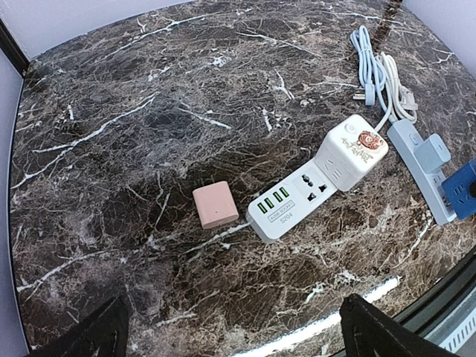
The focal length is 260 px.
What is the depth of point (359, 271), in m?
0.273
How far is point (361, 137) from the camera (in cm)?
23.9
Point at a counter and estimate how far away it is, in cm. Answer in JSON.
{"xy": [111, 111], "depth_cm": 35.8}
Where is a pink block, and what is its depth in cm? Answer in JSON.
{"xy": [214, 208], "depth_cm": 27.6}
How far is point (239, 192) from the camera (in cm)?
31.1
